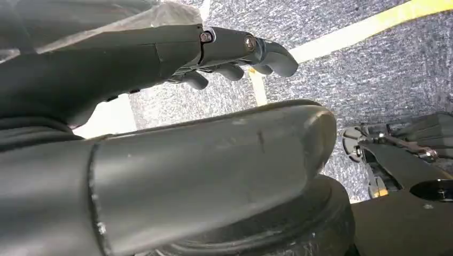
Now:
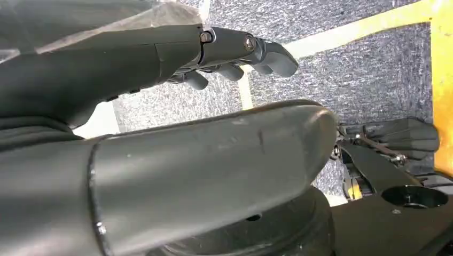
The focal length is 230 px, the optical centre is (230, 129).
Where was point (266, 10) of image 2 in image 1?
[278, 14]
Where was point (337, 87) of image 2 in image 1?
[356, 86]
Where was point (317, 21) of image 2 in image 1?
[331, 19]
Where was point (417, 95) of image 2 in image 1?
[446, 88]
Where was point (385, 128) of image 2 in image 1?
[411, 125]
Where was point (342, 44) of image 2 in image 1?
[358, 40]
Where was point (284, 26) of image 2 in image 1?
[298, 28]
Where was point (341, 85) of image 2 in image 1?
[360, 83]
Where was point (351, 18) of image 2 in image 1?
[367, 14]
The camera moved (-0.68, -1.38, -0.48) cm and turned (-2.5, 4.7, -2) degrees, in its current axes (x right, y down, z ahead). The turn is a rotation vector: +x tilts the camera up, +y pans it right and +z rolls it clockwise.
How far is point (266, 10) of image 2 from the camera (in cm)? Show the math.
In image 1: (278, 14)
Lens distortion: small
Corrected for the turn = (278, 14) rotated by (2.5, -4.7, 2) degrees = (264, 4)
Shift in y = 4 - 10 = -6 px, too small to triangulate
Depth by eye ≈ 64.7 cm
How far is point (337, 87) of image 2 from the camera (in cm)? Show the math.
In image 1: (356, 86)
Lens distortion: small
Corrected for the turn = (356, 86) rotated by (2.5, -4.7, 2) degrees = (335, 81)
Shift in y = 81 - 87 = -6 px, too small to triangulate
Depth by eye ≈ 57.3 cm
